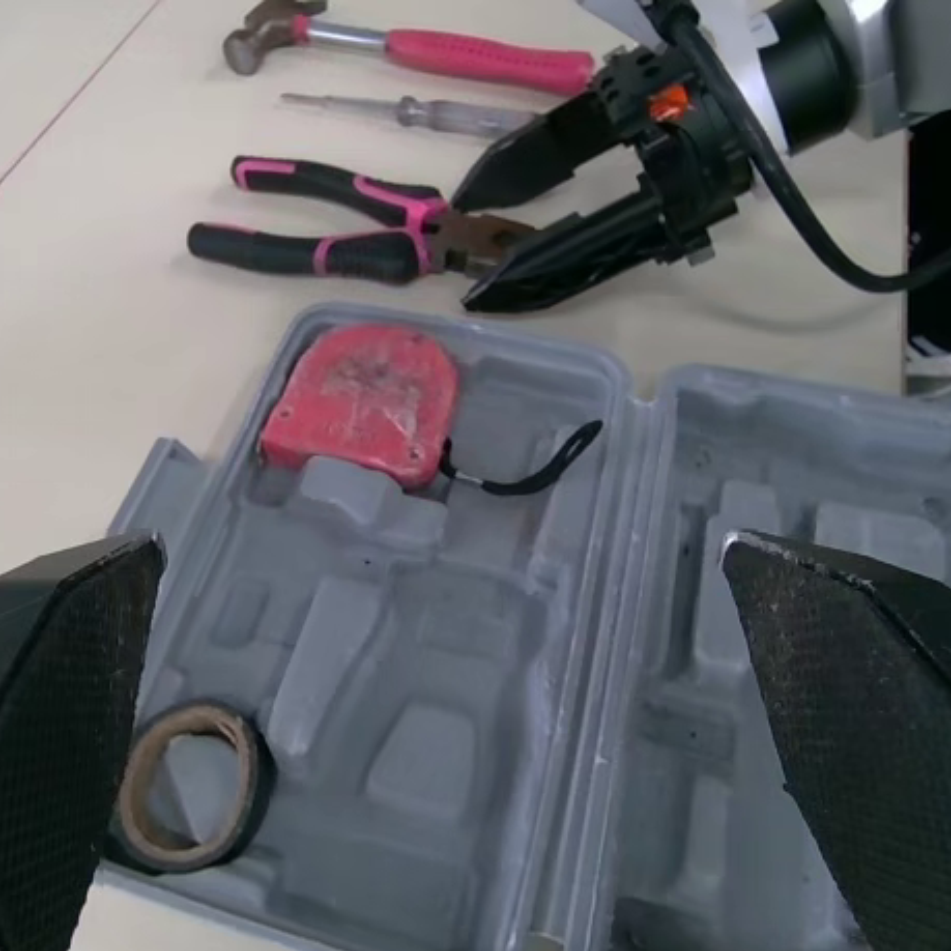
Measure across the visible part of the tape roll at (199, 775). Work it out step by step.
Physical size ~ 4.3 cm
Endpoints: (167, 872), (223, 705)
Size in the image = sqrt((223 - 167)**2 + (872 - 705)**2) = 176 px
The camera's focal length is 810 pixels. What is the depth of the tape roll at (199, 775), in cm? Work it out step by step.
Depth = focal length * physical size / size in the image = 810 * 4.3 / 176 = 19.8 cm
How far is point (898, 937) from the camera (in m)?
0.07
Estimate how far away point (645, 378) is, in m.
0.29
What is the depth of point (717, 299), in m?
0.31
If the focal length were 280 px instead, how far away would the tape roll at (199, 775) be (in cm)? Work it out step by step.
Depth = focal length * physical size / size in the image = 280 * 4.3 / 176 = 6.8 cm
